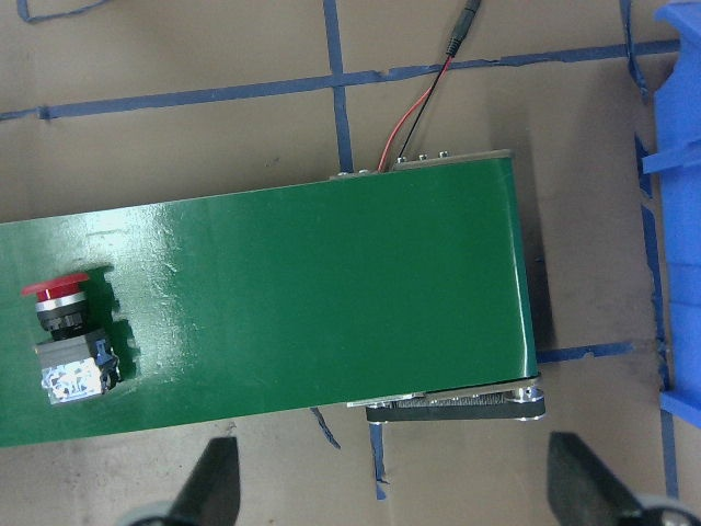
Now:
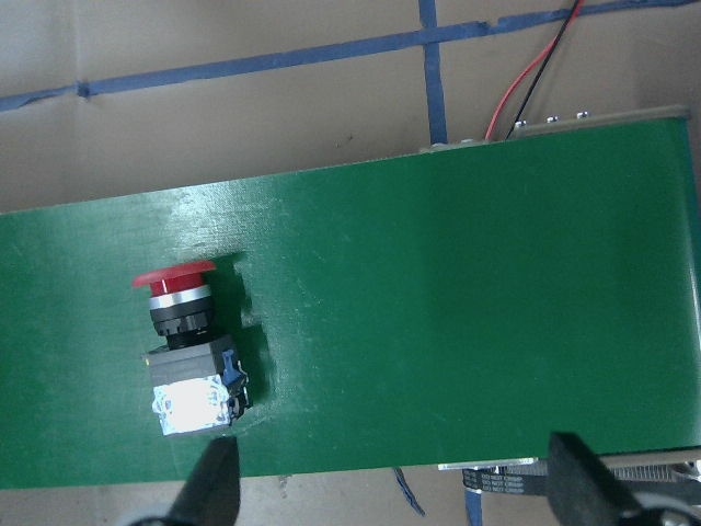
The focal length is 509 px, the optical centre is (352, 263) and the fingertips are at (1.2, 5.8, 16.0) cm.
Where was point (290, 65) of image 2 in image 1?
[226, 99]
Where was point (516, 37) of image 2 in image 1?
[402, 85]
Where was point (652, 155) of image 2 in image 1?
[488, 185]
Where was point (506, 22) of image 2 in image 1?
[395, 72]
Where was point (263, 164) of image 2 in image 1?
[201, 182]
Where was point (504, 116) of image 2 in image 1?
[394, 146]
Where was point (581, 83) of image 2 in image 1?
[450, 121]
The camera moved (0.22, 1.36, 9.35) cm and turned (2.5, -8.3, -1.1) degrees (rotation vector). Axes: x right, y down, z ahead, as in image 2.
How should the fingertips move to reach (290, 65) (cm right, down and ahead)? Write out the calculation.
In image 1: (226, 99)
Lens distortion: small
Without the rotation = (226, 99) rotated by (-2.5, 8.3, 1.1) degrees = (306, 125)
Shift in y = 125 − 65 = 60 px
Pixels from centre = 125 − 263 = -138 px
Depth = (focal length × move down − pixels from centre × move ahead) ÷ shift = (509 × 1.36 − (-138) × 9.35) ÷ 60 = (692.24 − (-1290.3)) ÷ 60 = 1982.54 ÷ 60 = 33.0 cm
Right of the camera = (x − centre x) × depth ÷ focal length = (290 − 352) × 33.0 ÷ 509 = -4.0 cm
Down from the camera = (y − centre y) × depth ÷ focal length = (65 − 263) × 33.0 ÷ 509 = -12.8 cm
From the fingertips = (right, down, depth) − fingertips = (-4.0, -12.8, 33.0) − (1.2, 5.8, 16.0) = (-5.2, -18.6, 17.0) cm
Between the fingers? no
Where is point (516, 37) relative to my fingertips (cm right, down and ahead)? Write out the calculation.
In image 1: (402, 85)
Lens distortion: small
Without the rotation = (402, 85) rotated by (-2.5, 8.3, 1.1) degrees = (480, 107)
Shift in y = 107 − 37 = 70 px
Pixels from centre = 107 − 263 = -156 px
Depth = (focal length × move down − pixels from centre × move ahead) ÷ shift = (509 × 1.36 − (-156) × 9.35) ÷ 70 = (692.24 − (-1458.6)) ÷ 70 = 2150.84 ÷ 70 = 30.7 cm
Right of the camera = (x − centre x) × depth ÷ focal length = (516 − 352) × 30.7 ÷ 509 = 9.9 cm
Down from the camera = (y − centre y) × depth ÷ focal length = (37 − 263) × 30.7 ÷ 509 = -13.6 cm
From the fingertips = (right, down, depth) − fingertips = (9.9, -13.6, 30.7) − (1.2, 5.8, 16.0) = (8.7, -19.4, 14.7) cm
Between the fingers? no
